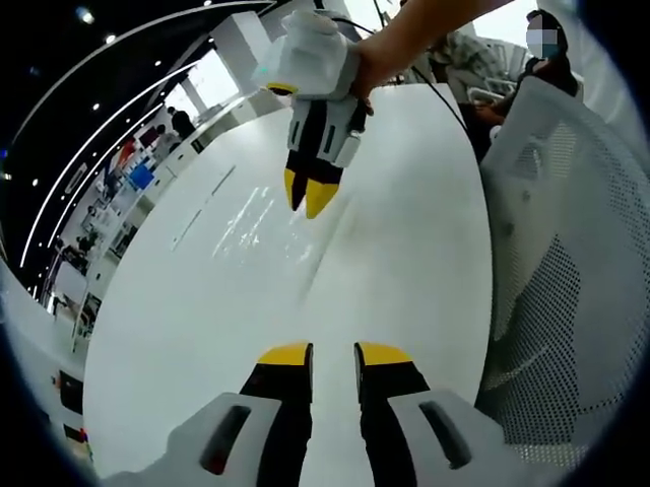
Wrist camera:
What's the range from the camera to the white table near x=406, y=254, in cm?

Somewhere near 21.6 centimetres.

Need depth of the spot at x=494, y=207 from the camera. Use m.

The depth is 0.217 metres.

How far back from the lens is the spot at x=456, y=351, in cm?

Close to 14.4 centimetres.

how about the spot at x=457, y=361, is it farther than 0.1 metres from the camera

yep

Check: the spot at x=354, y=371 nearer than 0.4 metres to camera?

yep

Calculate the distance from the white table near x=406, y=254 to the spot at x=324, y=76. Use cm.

Looks like 18.4 centimetres.

